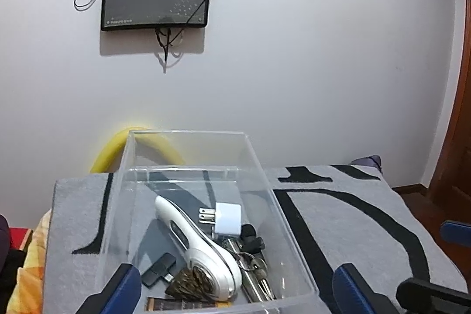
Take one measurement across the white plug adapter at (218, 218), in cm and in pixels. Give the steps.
Actual size ≈ 4.9 cm
Opposite edges: (198, 217), (241, 220)
Size in the image = √((241 − 198)² + (220 − 217)²) = 43 px
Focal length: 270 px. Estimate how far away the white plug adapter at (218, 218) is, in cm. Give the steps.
Depth = focal length × actual size / size in the image = 270 × 4.9 / 43 = 30.8 cm
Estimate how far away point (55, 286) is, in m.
0.22
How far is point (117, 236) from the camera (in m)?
0.23
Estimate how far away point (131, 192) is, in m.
0.32
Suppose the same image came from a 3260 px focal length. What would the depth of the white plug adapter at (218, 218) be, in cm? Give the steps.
Depth = focal length × actual size / size in the image = 3260 × 4.9 / 43 = 371.5 cm
